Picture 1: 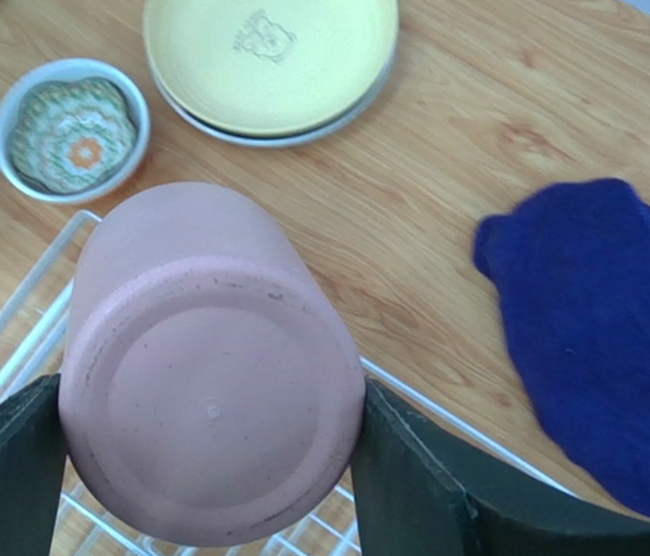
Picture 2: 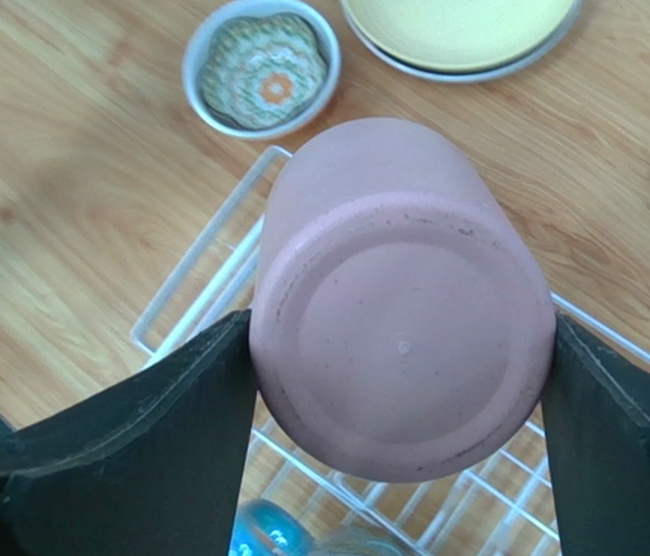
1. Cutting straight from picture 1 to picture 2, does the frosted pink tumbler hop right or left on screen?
right
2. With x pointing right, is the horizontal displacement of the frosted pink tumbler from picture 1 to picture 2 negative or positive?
positive
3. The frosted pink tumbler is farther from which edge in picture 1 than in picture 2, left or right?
right
